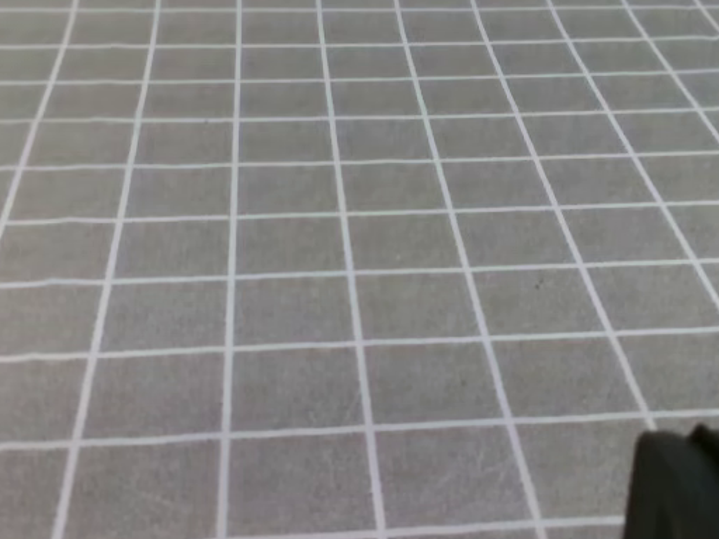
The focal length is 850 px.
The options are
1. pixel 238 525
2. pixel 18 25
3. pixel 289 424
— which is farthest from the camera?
pixel 18 25

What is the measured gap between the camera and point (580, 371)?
1.045 feet

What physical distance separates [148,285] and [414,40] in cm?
25.5

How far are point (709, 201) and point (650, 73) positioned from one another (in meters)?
0.122

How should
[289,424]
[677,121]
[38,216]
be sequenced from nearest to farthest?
1. [289,424]
2. [38,216]
3. [677,121]

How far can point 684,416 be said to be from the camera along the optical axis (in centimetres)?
30.5

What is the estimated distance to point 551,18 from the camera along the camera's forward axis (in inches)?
21.36

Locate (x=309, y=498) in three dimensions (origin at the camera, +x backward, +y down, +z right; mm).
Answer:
(-270, 73, -16)

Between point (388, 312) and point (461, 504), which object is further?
point (388, 312)

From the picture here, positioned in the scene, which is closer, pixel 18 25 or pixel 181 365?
pixel 181 365

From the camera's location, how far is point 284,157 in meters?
0.415

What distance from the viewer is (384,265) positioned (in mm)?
357

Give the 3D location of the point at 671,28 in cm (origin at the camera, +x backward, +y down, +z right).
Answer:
(-54.0, -15.0, 19.4)

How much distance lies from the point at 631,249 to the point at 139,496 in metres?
0.229

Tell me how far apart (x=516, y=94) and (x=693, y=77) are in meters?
0.106

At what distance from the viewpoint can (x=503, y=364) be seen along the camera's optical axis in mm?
319

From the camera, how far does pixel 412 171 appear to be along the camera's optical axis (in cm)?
41.1

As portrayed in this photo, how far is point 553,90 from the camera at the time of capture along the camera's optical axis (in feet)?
1.566

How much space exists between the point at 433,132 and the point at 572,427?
0.630 ft

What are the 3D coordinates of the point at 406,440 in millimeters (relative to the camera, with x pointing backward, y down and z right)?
(-289, 58, 16)

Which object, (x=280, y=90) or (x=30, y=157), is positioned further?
(x=280, y=90)

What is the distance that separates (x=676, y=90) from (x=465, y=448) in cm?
28.8

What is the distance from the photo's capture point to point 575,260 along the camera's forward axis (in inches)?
14.45
